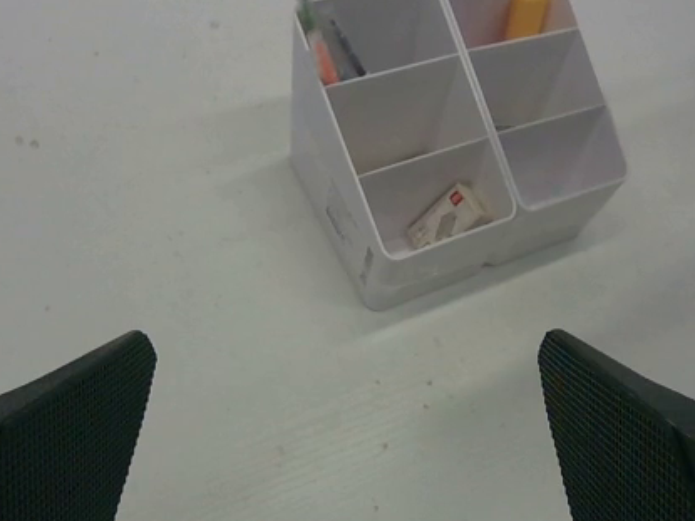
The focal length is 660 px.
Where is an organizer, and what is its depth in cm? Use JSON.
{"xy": [454, 104], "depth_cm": 42.2}
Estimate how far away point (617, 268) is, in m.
0.481
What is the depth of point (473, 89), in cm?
40.0
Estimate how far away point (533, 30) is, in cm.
45.8
